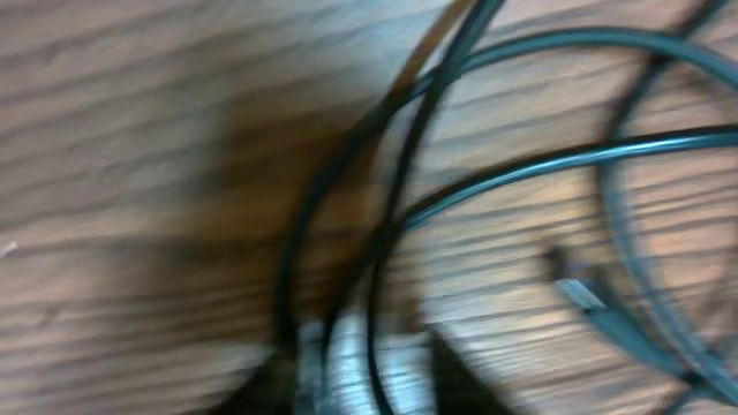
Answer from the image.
Question: distance camera point x=541, y=276
Answer: 104 millimetres

Question: Roughly how far is point x=119, y=110 from point x=638, y=387 in the actual scene?
Answer: 166 millimetres

Question: Could you figure out which of point x=638, y=387 and point x=688, y=100 is farther away?
Answer: point x=638, y=387

